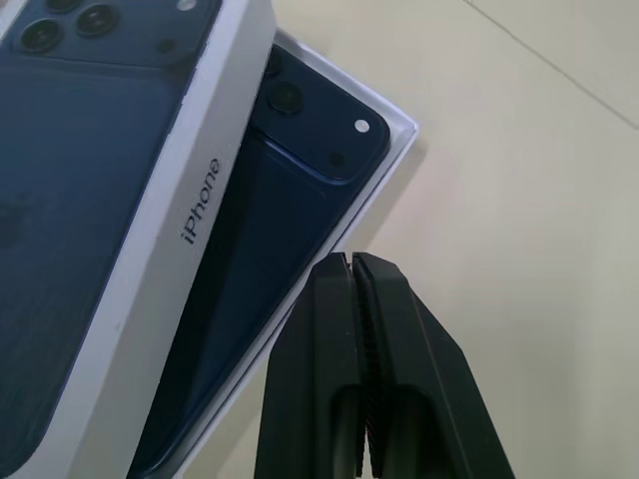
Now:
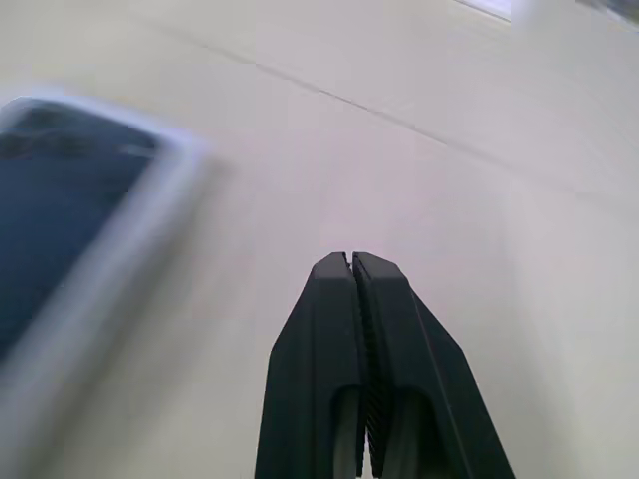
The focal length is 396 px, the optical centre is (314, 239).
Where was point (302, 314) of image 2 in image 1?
on the gripper
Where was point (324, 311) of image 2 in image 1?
on the gripper
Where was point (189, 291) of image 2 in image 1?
hidden
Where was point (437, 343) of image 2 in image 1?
on the gripper
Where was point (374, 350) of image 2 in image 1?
on the gripper
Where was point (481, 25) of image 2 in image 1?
out of view
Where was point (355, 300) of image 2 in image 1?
on the gripper
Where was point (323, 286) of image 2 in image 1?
on the gripper
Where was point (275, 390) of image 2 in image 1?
on the gripper
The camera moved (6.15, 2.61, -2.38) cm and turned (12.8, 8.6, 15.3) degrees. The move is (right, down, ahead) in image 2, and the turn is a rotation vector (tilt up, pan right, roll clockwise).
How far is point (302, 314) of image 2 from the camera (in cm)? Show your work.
Match in image 1: it moves with the camera, so can't triangulate
Estimated depth ≈ 7.0 cm
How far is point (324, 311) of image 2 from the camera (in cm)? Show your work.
Match in image 1: it moves with the camera, so can't triangulate
Estimated depth ≈ 6.8 cm
